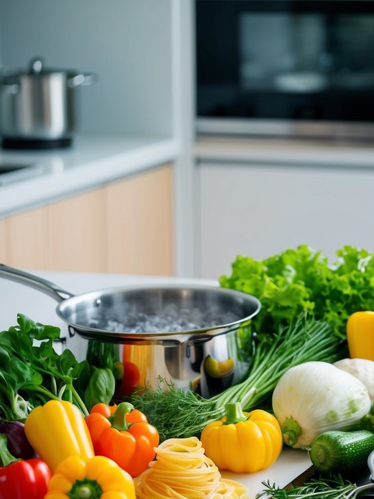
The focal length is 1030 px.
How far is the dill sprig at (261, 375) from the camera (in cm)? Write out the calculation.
Edges: (151, 423), (335, 335)
Physical size ≈ 26.8 cm
Size in the image = √((335 − 151)² + (423 − 335)²) = 204 px
Distance from the camera = focal length × physical size / size in the image = 1030 × 26.8 / 204 = 135.3 cm
